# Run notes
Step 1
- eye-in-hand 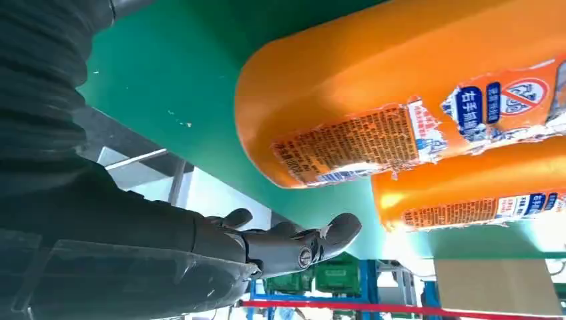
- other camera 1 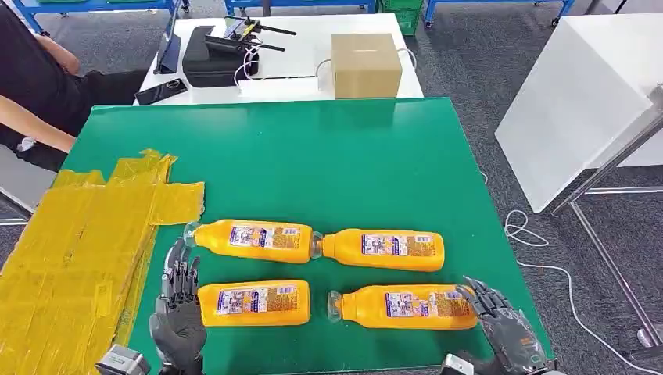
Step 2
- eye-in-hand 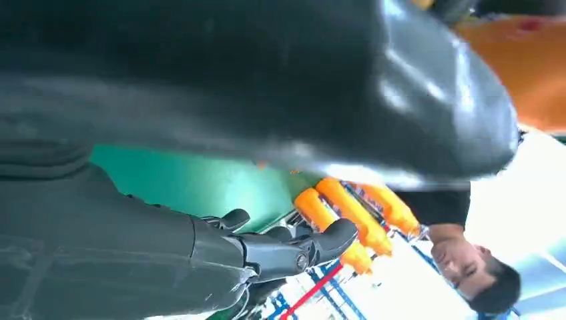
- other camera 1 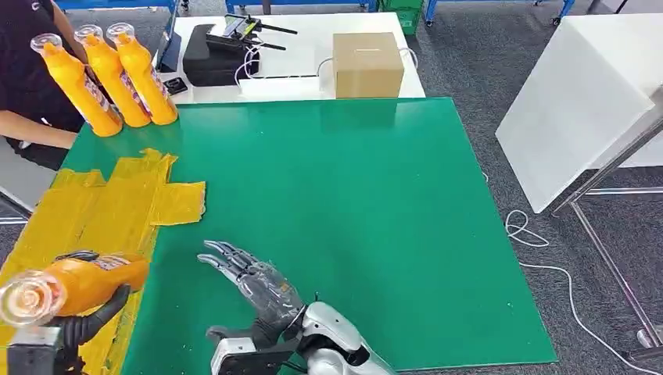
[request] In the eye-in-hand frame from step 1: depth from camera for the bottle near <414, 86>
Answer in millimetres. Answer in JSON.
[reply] {"result_mm": 113}
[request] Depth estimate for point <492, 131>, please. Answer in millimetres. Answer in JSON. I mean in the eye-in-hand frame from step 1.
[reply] {"result_mm": 118}
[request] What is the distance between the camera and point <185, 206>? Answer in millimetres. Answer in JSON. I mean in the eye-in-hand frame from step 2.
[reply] {"result_mm": 498}
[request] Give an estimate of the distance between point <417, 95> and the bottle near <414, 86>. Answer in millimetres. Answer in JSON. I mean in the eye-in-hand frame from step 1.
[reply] {"result_mm": 4}
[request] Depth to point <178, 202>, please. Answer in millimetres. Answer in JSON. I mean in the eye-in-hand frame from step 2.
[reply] {"result_mm": 475}
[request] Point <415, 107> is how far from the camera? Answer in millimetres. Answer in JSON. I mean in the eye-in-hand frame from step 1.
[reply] {"result_mm": 116}
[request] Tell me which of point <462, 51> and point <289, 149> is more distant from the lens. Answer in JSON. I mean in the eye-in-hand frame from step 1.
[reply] {"result": "point <289, 149>"}
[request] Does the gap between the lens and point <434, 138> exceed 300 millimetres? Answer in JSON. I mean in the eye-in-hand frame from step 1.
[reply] {"result": false}
